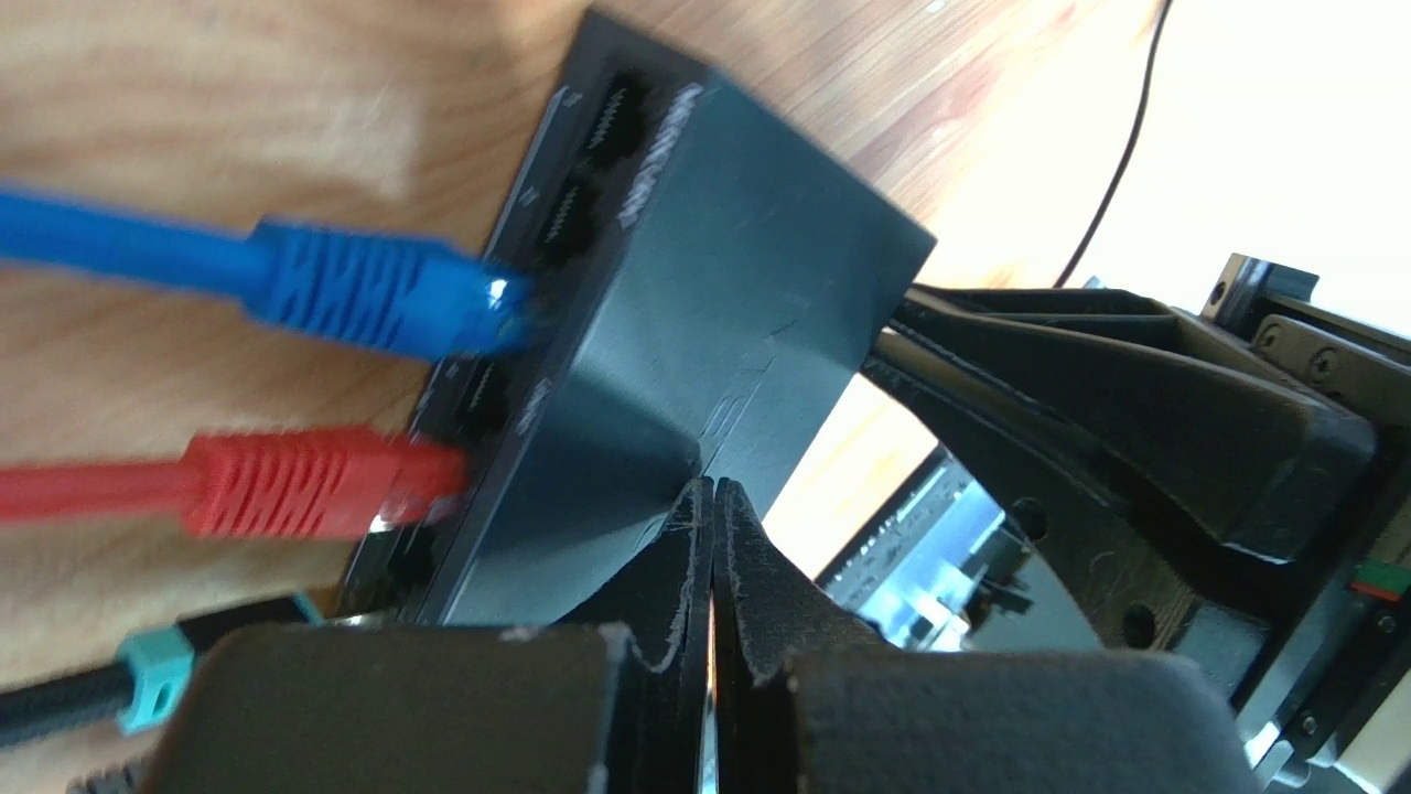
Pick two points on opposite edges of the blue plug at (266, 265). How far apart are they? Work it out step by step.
Physical size ≈ 1.1 cm
Endpoints: (260, 322), (272, 220)
Size in the image = √((272 - 260)² + (322 - 220)²) = 103 px
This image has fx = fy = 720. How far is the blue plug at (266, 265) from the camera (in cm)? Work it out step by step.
Distance = focal length × physical size / size in the image = 720 × 1.1 / 103 = 7.7 cm
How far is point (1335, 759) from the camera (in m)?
0.110
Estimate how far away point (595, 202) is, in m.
0.099
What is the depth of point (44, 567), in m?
0.086
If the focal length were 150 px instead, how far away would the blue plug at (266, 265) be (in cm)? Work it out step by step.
Distance = focal length × physical size / size in the image = 150 × 1.1 / 103 = 1.6 cm
